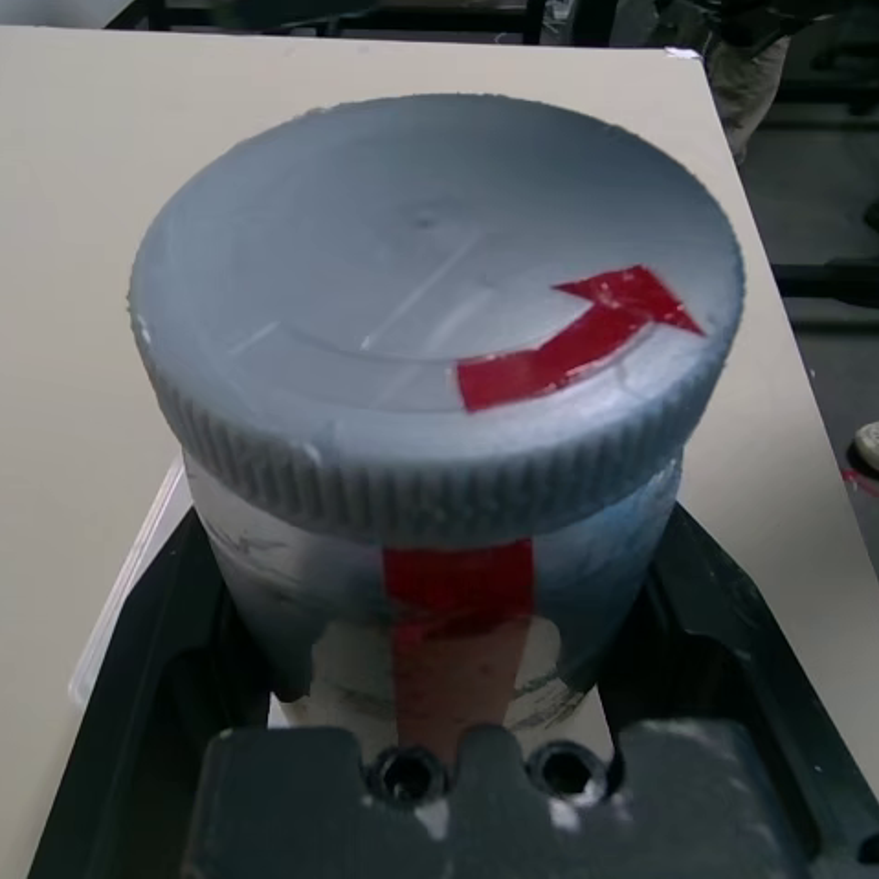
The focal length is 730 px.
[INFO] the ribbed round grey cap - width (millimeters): 51
